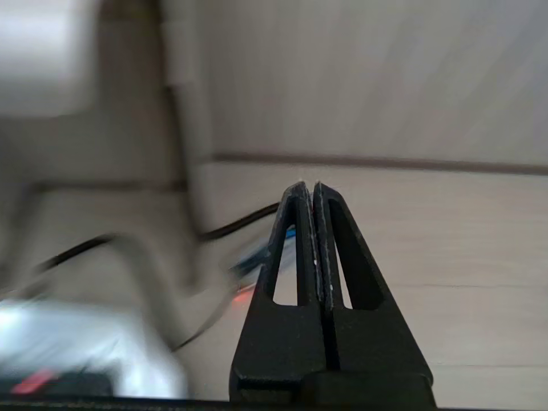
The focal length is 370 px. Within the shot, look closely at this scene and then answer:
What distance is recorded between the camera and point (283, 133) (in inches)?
40.09

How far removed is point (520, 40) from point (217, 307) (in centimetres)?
91.0

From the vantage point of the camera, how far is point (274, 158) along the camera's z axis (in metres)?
1.116

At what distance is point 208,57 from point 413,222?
0.720 metres

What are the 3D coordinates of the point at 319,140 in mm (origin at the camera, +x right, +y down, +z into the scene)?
(132, -184, 1042)

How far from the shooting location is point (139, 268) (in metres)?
0.985

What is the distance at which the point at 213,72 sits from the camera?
2.702 feet

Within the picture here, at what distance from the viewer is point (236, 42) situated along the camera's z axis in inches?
29.63

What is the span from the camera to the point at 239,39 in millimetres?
747

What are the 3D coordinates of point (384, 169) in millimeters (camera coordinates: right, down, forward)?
(346, -113, 1139)

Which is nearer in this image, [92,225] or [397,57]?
[397,57]

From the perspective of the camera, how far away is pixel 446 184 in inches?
44.28

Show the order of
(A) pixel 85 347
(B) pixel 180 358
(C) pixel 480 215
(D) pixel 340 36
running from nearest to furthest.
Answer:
(A) pixel 85 347 < (D) pixel 340 36 < (B) pixel 180 358 < (C) pixel 480 215

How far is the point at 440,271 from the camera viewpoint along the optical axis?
38.82 inches

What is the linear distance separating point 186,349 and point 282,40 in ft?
2.374

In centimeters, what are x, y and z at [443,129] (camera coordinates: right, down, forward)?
(46.7, -20.9, 99.4)

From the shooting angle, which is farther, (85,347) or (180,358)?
(180,358)

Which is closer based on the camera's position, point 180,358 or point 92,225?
point 180,358

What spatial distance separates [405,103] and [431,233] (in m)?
0.388

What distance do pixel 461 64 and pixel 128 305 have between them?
3.204ft

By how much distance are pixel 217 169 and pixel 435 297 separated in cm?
71.3

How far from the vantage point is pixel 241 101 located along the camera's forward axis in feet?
2.963

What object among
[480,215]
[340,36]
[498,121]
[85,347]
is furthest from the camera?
[480,215]
